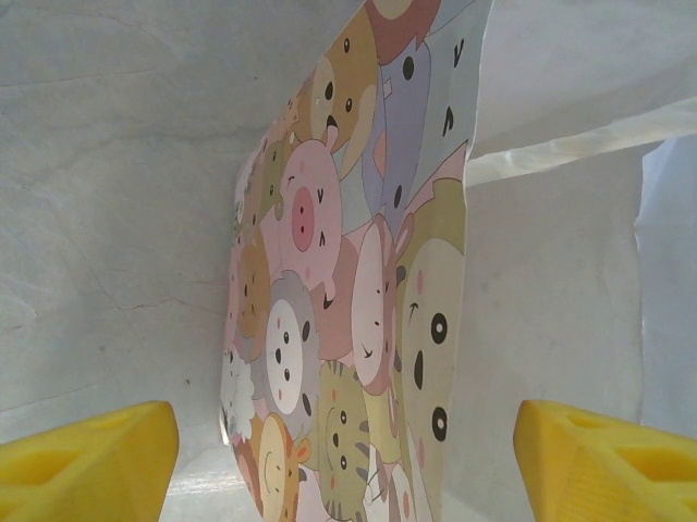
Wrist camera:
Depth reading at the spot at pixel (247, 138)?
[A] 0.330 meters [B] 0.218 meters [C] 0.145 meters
A

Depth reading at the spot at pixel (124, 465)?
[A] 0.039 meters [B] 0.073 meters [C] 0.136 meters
B

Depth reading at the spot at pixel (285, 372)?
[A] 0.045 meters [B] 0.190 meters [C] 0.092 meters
B

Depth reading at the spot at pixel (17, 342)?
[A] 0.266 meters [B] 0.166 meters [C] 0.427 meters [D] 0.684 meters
A

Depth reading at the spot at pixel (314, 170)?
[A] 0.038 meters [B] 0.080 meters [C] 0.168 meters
C

